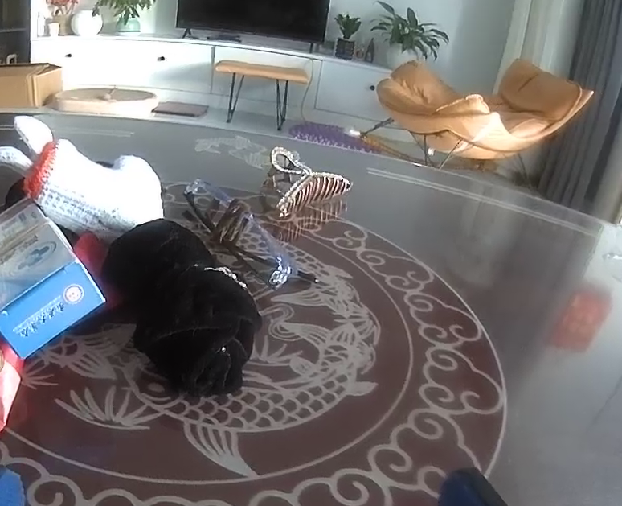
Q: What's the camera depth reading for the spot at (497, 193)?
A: ~22.3 inches
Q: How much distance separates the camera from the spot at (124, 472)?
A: ~6.2 inches
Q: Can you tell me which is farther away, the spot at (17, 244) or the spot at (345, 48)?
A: the spot at (345, 48)
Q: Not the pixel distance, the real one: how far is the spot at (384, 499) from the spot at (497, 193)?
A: ~18.5 inches
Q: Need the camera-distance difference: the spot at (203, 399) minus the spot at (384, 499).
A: ~1.1 inches
